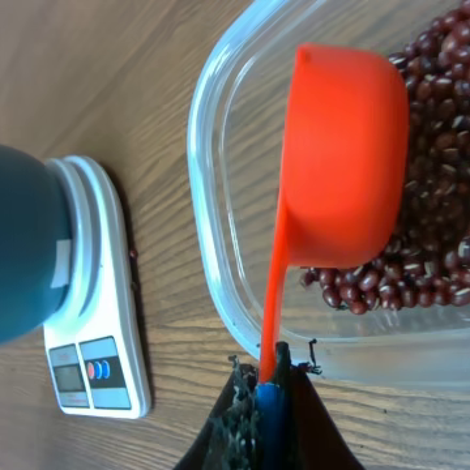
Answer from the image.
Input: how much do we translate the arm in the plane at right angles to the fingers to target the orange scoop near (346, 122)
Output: 0.016 meters to the right and 0.052 meters up should do it.
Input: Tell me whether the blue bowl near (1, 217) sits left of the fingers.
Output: Yes
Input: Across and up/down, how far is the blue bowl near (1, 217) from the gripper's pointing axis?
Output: In the gripper frame, pointing the fingers straight at the blue bowl near (1, 217) calls for a shift of 0.178 meters to the left and 0.030 meters down.
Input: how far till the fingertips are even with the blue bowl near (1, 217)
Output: Looks like 0.173 meters.
